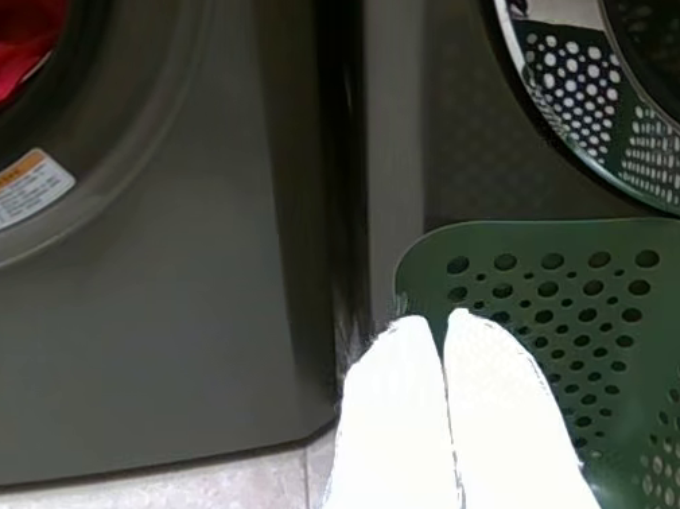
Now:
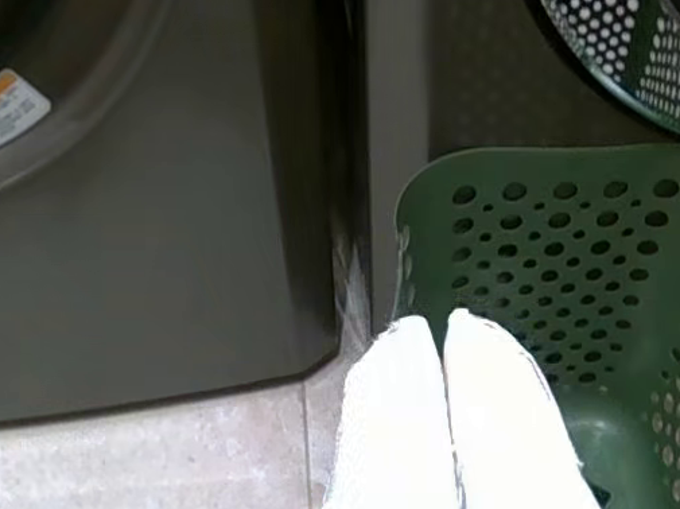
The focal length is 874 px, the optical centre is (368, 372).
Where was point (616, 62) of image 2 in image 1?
[599, 146]
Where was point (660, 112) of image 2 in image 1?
[641, 190]
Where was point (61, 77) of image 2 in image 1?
[85, 155]
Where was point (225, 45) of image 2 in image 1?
[237, 126]
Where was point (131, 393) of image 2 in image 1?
[138, 457]
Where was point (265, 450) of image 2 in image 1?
out of view
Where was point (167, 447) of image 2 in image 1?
out of view
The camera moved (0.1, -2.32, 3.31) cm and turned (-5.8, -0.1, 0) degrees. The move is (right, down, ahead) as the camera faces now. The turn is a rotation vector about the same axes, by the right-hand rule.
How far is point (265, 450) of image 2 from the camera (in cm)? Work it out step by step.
In image 1: out of view, so can't triangulate
Depth by eye ≈ 84.6 cm
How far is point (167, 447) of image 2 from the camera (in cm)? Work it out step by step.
In image 1: out of view, so can't triangulate
Depth by eye ≈ 85.0 cm
